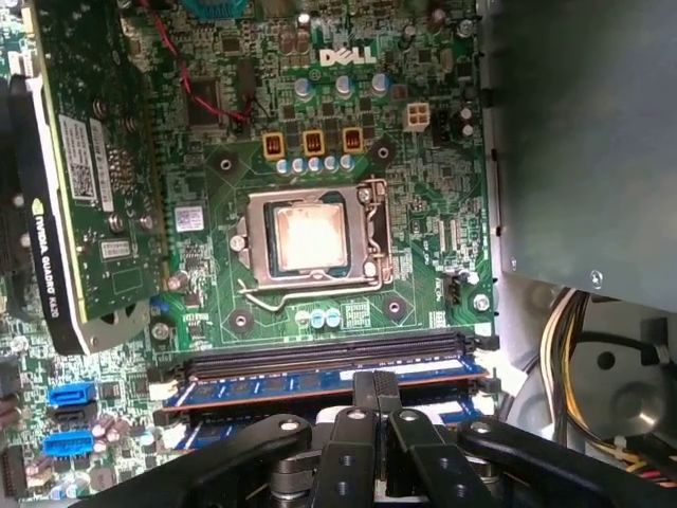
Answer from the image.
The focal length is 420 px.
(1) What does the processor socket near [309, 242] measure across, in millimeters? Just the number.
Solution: 51
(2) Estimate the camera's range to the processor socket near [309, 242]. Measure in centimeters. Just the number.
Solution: 19.8
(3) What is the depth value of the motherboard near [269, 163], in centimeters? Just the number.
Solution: 19.8
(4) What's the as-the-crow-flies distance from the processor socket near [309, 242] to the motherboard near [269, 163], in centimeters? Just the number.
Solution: 4.2
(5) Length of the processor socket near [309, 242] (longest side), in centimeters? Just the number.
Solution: 7.3
